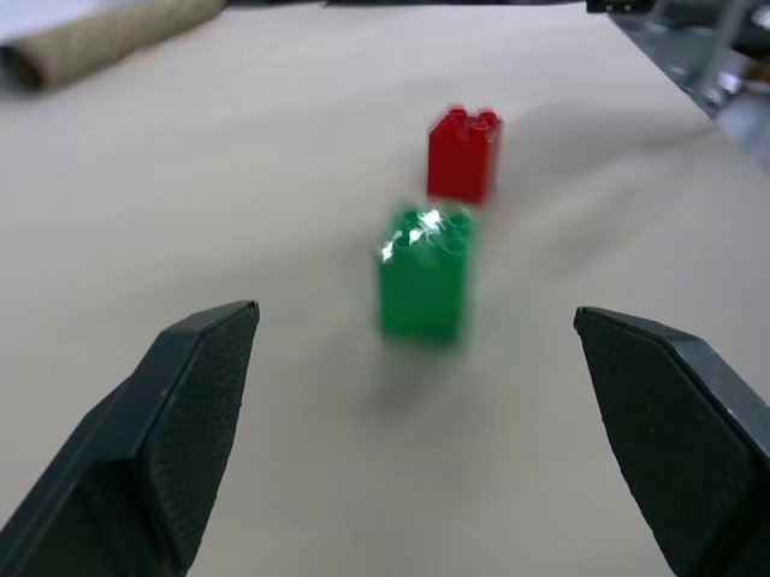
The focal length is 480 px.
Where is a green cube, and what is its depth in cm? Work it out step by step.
Location: (424, 253)
Opposite edges: (377, 268), (467, 277)
Size in the image = √((467 - 377)² + (277 - 268)²) = 90 px
Real size ≈ 3.2 cm
Depth = focal length · real size / size in the image = 480 · 3.2 / 90 = 17.1 cm
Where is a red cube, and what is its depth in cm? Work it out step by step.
Location: (463, 143)
Opposite edges: (456, 201), (467, 113)
Size in the image = √((467 - 456)² + (201 - 113)²) = 89 px
Real size ≈ 4.9 cm
Depth = focal length · real size / size in the image = 480 · 4.9 / 89 = 26.4 cm
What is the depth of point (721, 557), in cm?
6.1
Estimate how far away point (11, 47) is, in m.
0.44
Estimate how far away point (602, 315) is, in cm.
9.5
